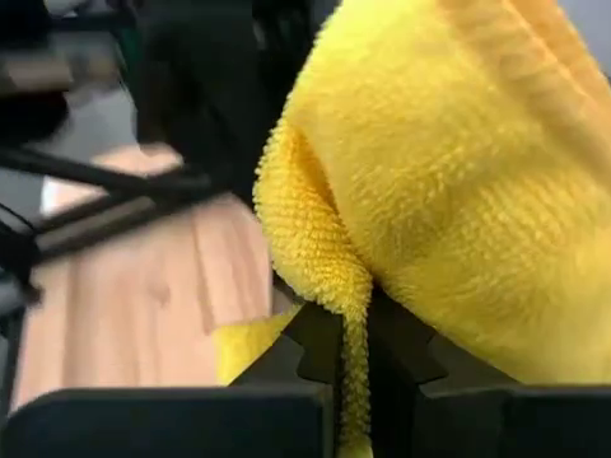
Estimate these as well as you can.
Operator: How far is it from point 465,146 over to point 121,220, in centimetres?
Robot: It's about 52.3 cm.
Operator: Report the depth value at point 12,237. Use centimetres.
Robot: I'd say 51.9 cm.
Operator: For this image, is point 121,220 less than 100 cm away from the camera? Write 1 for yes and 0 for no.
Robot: 1
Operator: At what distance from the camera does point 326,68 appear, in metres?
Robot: Approximately 0.079 m.
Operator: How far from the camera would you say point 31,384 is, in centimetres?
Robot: It's roughly 41.7 cm from the lens.
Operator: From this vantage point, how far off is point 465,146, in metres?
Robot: Somewhere near 0.076 m.
